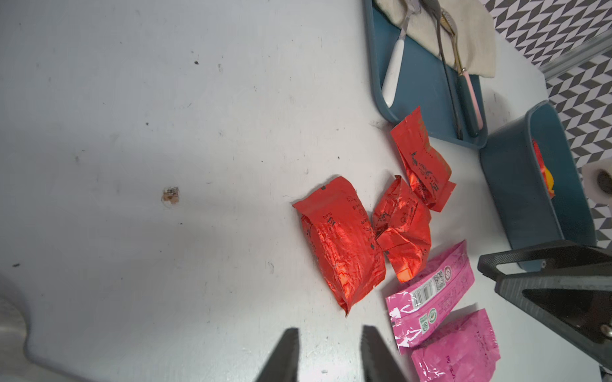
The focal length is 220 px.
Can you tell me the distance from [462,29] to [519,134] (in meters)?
0.184

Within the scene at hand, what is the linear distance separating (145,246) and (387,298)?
0.197 metres

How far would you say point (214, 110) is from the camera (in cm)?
16.9

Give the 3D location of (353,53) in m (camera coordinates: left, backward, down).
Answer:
(-0.054, -0.255, -0.145)

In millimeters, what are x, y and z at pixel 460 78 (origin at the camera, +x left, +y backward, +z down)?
(-239, -344, -163)

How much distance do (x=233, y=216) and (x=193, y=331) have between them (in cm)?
7.0

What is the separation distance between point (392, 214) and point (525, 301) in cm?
12.3

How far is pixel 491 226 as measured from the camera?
33.9 centimetres

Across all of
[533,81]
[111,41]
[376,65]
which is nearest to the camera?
[111,41]

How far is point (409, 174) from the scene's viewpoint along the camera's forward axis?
25.0 centimetres

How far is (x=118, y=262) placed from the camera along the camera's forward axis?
0.126m

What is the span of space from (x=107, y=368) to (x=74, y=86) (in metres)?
0.147

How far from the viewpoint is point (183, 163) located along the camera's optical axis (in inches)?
5.97

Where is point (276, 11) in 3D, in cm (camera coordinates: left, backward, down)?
(2.7, -21.4, -15.7)

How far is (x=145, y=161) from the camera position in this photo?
0.142 meters

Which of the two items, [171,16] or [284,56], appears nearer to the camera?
[171,16]

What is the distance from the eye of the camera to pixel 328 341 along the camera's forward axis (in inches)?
3.25

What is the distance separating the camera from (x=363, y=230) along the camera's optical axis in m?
0.187

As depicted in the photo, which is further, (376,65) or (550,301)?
(376,65)

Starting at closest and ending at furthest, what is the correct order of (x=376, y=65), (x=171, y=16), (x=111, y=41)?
(x=111, y=41), (x=171, y=16), (x=376, y=65)

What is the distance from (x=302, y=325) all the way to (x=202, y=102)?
0.173m

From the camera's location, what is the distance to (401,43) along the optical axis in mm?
276

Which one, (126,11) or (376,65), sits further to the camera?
(376,65)
